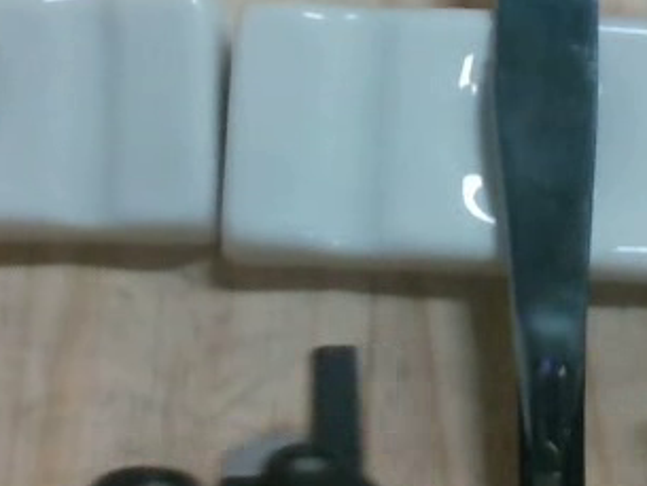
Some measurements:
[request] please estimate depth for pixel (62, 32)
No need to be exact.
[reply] approx. 23 centimetres
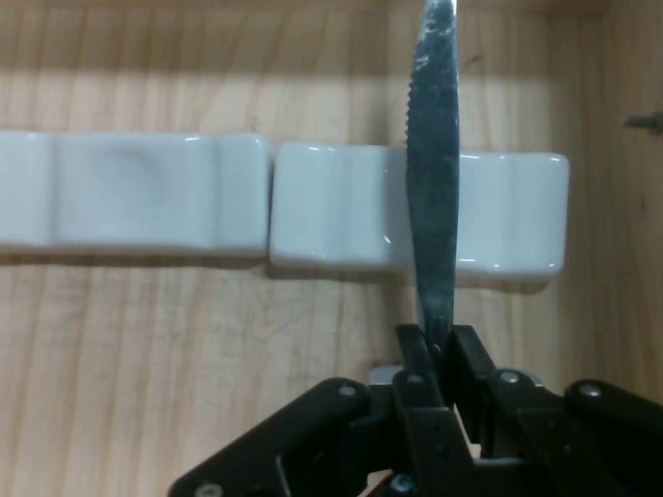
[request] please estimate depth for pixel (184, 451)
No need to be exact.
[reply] approx. 23 centimetres
